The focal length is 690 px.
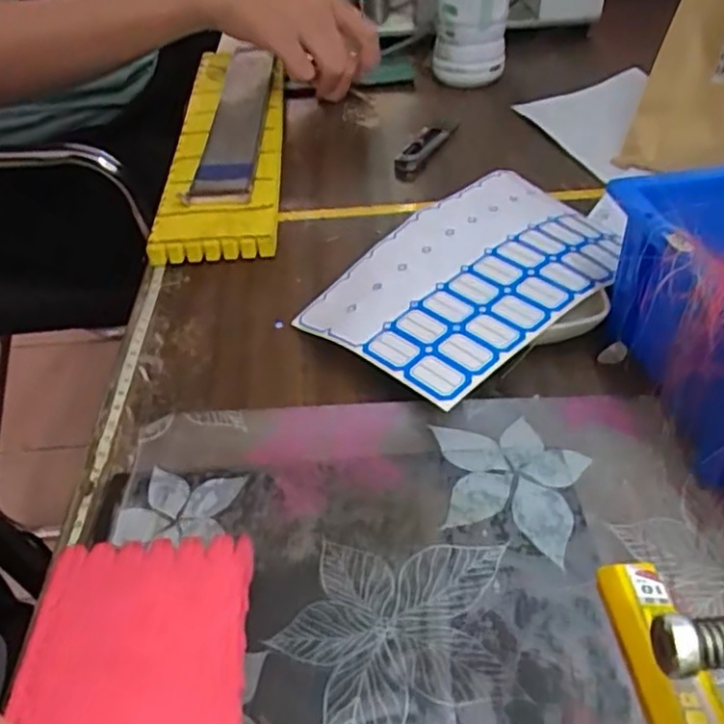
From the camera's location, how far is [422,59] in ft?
2.281

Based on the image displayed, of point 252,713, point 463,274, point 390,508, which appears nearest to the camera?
point 252,713

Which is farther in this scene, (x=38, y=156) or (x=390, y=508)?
(x=38, y=156)

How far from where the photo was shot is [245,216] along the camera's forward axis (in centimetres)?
45.7

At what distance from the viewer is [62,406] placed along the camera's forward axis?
1.306 metres

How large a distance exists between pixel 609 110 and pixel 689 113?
0.357 feet

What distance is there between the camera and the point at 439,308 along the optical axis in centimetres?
35.0

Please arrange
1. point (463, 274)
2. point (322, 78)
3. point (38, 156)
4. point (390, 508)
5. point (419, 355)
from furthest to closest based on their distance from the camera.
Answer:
point (38, 156), point (322, 78), point (463, 274), point (419, 355), point (390, 508)

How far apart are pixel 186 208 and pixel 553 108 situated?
337 millimetres

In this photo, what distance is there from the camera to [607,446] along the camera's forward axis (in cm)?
30.7

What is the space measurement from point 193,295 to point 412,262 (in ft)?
0.447

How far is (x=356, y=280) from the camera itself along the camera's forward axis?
1.266 ft

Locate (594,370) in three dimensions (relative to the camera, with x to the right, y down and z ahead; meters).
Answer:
(0.117, 0.004, 0.348)

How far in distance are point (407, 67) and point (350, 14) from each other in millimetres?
130

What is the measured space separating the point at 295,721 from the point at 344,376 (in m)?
0.159

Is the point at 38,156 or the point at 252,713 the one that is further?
the point at 38,156

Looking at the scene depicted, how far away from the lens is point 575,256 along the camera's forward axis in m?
0.379

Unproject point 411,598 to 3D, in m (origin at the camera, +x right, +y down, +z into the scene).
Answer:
(0.019, 0.088, 0.257)

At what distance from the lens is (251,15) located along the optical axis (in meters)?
0.586

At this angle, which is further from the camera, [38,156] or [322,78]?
[38,156]

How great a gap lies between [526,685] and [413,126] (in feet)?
1.605

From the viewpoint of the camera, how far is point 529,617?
24.7 centimetres

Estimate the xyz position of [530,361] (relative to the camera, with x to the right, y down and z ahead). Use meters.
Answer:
(0.085, 0.000, 0.348)
